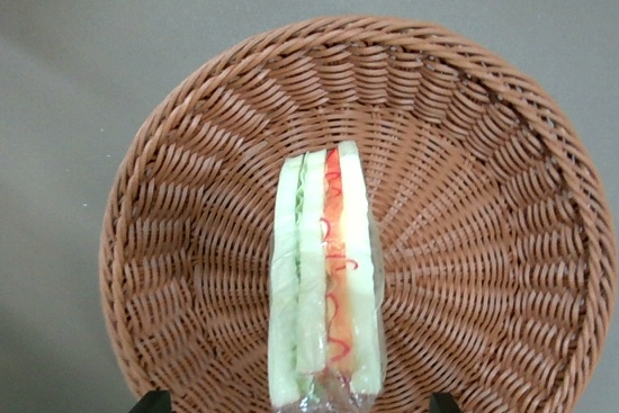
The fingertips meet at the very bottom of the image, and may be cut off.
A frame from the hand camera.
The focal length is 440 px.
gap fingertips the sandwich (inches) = 2.2
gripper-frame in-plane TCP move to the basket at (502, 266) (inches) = right 4.8; up 1.1
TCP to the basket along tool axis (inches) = 4.9
